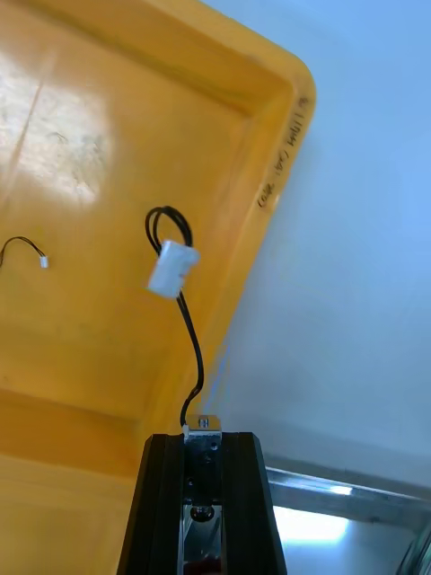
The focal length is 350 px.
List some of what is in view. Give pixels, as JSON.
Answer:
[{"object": "black cable", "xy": [195, 346]}]

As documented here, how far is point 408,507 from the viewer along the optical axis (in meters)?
0.387

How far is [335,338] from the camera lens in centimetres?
33.0

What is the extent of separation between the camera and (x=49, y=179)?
0.254 metres

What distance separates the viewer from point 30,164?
250 millimetres

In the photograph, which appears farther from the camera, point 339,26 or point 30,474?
point 339,26

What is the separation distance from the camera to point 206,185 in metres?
0.279

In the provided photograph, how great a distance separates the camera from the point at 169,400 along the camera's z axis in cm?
26.0

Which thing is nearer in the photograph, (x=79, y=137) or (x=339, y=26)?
(x=79, y=137)

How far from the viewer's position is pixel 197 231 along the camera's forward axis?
0.282m

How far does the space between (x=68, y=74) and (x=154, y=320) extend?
0.191 metres

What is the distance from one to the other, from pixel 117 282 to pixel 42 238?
2.48 inches

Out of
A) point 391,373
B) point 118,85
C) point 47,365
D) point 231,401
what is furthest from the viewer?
point 391,373

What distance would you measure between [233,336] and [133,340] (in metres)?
0.086

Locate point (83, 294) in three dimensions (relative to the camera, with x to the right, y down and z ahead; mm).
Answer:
(-95, 12, 273)

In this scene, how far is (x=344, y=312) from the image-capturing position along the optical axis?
32.8 cm

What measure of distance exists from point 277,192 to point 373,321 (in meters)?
0.188

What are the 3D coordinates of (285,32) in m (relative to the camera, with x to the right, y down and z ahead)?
(0.062, -0.192, 0.273)
